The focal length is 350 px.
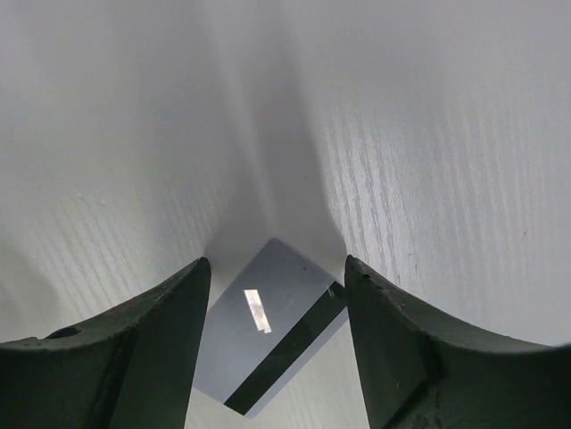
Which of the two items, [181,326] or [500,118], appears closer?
[181,326]

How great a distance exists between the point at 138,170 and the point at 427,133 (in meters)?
0.115

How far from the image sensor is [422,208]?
14.9 cm

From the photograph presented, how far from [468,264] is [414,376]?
0.103m

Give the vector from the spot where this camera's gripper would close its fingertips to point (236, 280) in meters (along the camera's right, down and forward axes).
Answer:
(-0.017, 0.007, 0.003)

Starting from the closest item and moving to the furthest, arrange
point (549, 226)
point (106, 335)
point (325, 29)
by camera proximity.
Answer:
1. point (106, 335)
2. point (325, 29)
3. point (549, 226)

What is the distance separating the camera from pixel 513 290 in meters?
0.164

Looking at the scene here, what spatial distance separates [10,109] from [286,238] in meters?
0.114

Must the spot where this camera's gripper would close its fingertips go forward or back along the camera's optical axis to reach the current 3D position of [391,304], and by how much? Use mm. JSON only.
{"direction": "back", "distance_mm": 54}

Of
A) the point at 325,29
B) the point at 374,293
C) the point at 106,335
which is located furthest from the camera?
the point at 325,29

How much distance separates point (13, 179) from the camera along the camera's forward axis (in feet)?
0.436

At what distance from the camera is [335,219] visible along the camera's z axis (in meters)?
0.147

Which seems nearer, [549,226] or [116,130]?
[116,130]

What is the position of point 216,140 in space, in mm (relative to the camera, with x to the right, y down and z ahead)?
(-27, -29, 134)

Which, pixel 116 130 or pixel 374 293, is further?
pixel 116 130

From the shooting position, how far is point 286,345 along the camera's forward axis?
0.536 ft

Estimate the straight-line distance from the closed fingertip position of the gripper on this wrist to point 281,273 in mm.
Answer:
6

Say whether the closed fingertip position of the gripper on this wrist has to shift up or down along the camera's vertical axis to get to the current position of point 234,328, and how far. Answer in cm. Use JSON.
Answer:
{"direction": "down", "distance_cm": 3.0}

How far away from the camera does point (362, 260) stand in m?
0.153

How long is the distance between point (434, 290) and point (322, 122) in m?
0.092

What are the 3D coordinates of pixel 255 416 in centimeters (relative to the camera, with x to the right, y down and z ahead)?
(-1.5, 10.0, 17.4)

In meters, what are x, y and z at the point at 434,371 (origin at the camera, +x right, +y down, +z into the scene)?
(0.027, 0.028, 0.064)

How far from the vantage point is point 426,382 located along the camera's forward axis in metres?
0.067

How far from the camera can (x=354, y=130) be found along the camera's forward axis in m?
0.137

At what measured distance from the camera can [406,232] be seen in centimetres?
15.1

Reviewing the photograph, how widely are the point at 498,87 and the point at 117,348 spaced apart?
0.155 m

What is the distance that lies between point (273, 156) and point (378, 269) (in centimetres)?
6.8
